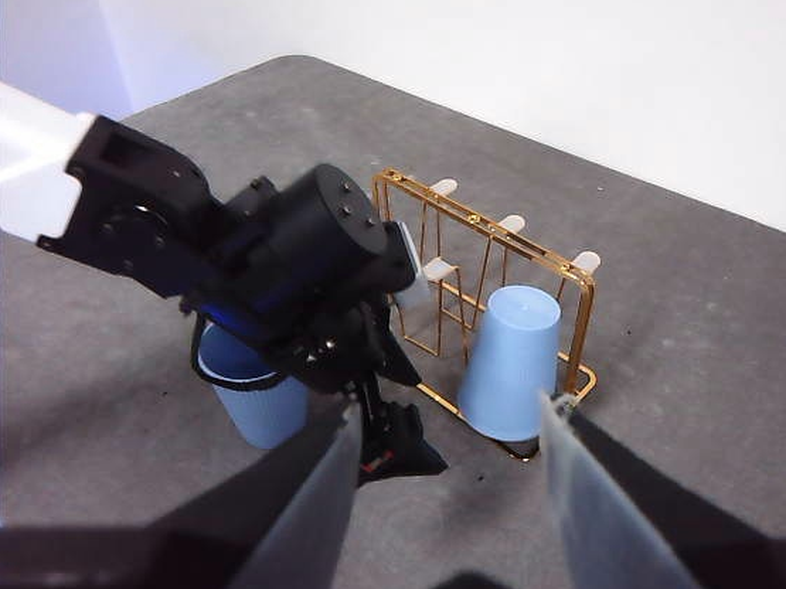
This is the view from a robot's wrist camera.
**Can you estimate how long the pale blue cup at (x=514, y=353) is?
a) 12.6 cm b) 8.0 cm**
a

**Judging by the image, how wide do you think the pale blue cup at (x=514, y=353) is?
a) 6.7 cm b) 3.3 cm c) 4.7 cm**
a

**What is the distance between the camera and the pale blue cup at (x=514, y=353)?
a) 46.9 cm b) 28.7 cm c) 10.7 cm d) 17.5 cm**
a

